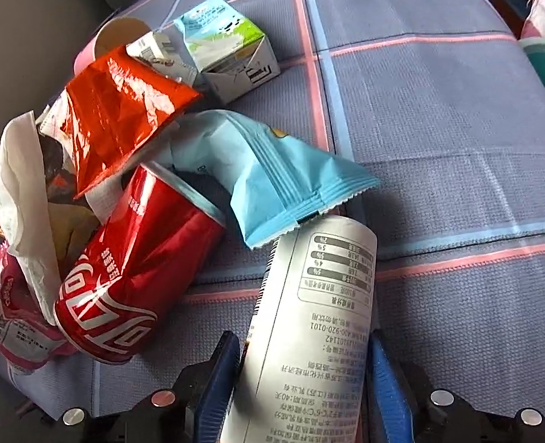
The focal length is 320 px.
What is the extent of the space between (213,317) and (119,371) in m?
0.08

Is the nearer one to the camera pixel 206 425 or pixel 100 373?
pixel 206 425

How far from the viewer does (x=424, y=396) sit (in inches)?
2.73

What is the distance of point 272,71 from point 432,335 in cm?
19.2

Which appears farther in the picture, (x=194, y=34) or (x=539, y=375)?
(x=194, y=34)

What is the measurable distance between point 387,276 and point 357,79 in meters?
0.13

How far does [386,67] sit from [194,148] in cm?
13.3

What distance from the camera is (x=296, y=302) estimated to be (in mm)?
103

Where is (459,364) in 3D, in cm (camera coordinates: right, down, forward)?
(8.1, 6.1, 10.9)

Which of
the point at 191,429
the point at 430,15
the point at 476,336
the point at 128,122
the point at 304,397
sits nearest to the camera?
the point at 191,429

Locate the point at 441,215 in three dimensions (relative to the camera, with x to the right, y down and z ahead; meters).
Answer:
(0.081, -0.005, 0.136)

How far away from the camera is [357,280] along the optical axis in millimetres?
107

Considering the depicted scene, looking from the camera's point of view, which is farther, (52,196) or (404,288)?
(52,196)

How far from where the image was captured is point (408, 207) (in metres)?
0.14

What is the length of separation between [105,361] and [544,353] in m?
0.21

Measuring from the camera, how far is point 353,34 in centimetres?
20.4

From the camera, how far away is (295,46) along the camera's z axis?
219mm

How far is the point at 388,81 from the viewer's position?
0.575ft

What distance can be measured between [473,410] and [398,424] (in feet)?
0.07

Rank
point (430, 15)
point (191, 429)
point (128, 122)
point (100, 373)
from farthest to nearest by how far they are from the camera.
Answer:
point (430, 15) → point (100, 373) → point (128, 122) → point (191, 429)

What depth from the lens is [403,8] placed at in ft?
0.67

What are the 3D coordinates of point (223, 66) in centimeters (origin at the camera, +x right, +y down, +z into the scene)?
(-3.4, -10.2, 18.8)

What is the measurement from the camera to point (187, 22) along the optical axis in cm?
22.7
